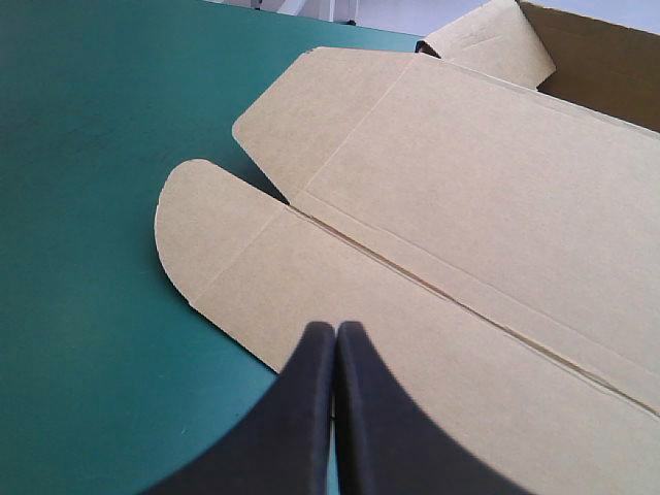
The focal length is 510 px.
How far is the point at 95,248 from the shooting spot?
1.193 feet

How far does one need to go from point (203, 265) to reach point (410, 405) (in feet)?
0.92

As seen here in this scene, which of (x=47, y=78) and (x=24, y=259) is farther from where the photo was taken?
(x=47, y=78)

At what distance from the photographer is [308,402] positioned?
0.08 meters

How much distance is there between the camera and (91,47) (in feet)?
1.95

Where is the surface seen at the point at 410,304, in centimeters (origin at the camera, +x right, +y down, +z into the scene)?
(5.0, 4.9, 30.9)

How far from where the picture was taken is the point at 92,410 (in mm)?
276

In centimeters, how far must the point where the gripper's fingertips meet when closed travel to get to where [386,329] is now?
18.6

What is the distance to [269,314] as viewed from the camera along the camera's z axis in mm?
319

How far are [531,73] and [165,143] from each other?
0.38 metres

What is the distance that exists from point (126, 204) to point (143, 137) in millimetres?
96

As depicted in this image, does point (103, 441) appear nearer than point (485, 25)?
Yes

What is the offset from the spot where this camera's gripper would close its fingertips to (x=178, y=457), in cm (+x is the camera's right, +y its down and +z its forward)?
(-7.7, 8.7, 13.9)

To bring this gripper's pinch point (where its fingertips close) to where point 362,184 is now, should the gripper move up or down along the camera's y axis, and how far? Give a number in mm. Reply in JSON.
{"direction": "up", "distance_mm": 61}

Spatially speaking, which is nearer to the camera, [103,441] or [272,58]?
[103,441]

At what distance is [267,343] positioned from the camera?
30.9 centimetres

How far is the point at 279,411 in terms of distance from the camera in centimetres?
8.0

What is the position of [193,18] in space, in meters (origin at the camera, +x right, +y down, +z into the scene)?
(-0.181, -0.275, 0.686)

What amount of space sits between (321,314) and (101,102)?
343mm

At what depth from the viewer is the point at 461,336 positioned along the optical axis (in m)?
0.29

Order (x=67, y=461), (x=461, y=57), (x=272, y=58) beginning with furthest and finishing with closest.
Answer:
(x=272, y=58) > (x=461, y=57) > (x=67, y=461)

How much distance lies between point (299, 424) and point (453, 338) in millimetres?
234

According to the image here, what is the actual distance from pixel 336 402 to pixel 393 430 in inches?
0.96

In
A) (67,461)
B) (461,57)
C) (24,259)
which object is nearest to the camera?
(67,461)

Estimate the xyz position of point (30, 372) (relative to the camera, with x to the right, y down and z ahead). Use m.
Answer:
(-0.167, 0.084, 0.289)

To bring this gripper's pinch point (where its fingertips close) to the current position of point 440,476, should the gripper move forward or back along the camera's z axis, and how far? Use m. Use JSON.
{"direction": "back", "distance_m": 0.059}

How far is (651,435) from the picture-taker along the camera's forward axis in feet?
0.85
